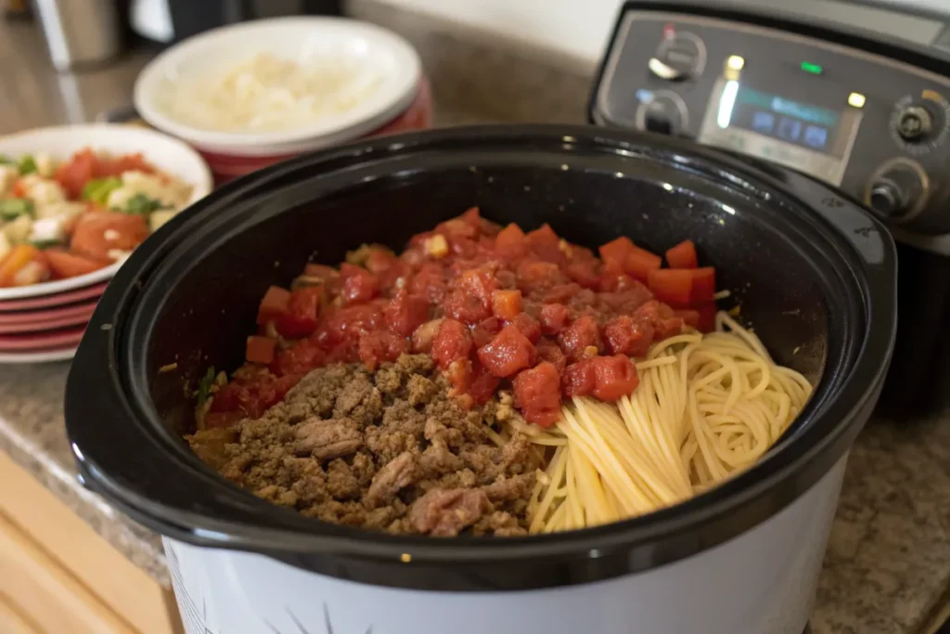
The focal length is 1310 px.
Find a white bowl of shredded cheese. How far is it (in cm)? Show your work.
Location: (280, 84)
Edges: (134, 99), (420, 71)
Size in the image = √((420 - 134)² + (99 - 71)²) = 287 px
True size ≈ 17.2 cm
Distance from the camera = focal length × true size / size in the image = 1310 × 17.2 / 287 = 78.5 cm
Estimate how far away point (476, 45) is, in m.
0.828
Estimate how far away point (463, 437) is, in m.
0.518
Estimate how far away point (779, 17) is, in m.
0.578
